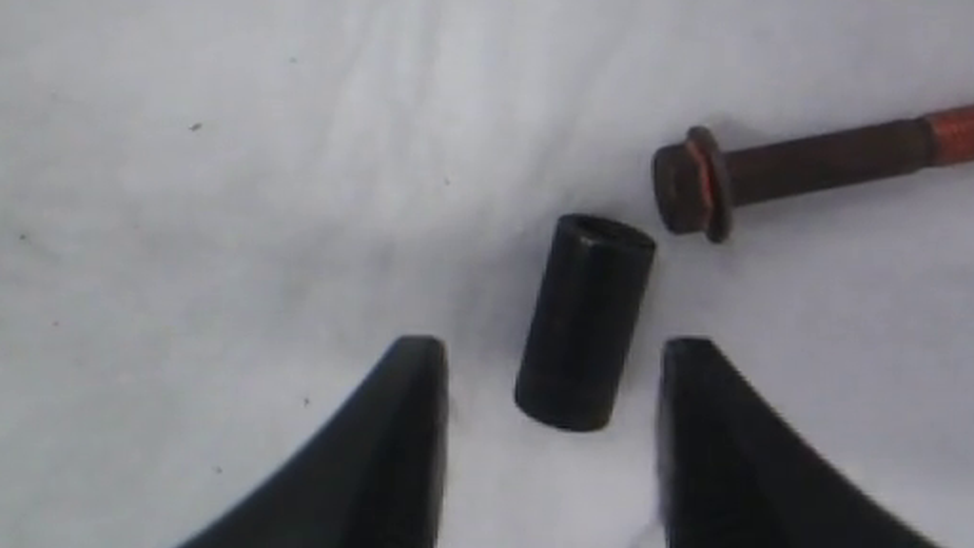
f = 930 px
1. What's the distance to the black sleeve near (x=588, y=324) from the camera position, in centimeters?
16.1 cm.
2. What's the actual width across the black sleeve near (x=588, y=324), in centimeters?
1.8 cm.
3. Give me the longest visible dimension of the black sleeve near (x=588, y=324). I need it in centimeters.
3.8 cm.
